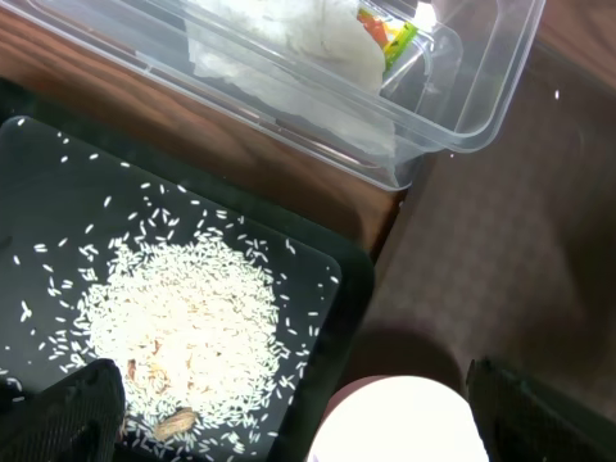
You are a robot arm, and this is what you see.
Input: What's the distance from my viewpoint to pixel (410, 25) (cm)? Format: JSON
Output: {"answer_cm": 30.4}
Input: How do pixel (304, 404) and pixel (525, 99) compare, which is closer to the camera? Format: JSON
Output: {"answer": "pixel (304, 404)"}
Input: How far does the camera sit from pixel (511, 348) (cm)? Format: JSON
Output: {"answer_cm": 32.3}
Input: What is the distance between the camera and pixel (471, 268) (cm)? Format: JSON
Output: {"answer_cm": 32.2}
